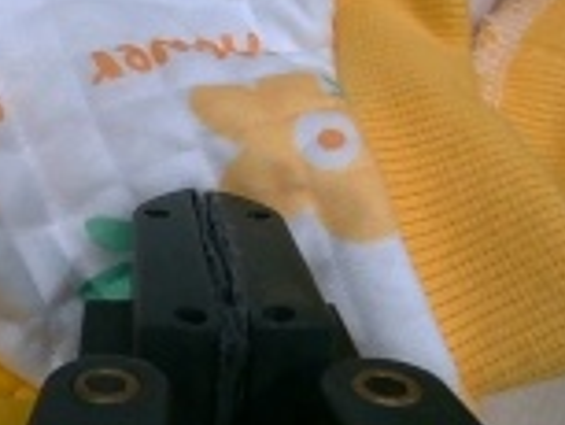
Along the camera's viewing axis, pixel (245, 160) is 0.10 metres out.
From where the picture was taken, pixel (396, 327) is about 0.09 metres away.
The depth of pixel (481, 201) is 0.10 metres.
Relative to the camera, pixel (245, 212) sits at a depth of 0.09 metres.
